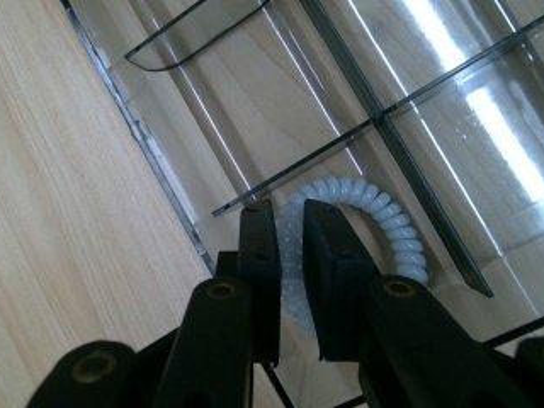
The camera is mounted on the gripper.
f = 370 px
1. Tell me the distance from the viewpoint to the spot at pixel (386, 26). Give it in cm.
The camera is 12.9 centimetres from the spot at pixel (386, 26).
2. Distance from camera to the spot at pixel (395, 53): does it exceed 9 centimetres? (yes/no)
yes
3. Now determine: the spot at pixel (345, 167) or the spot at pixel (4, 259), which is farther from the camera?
The spot at pixel (4, 259), by depth.
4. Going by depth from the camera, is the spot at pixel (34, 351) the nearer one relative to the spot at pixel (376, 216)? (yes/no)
no
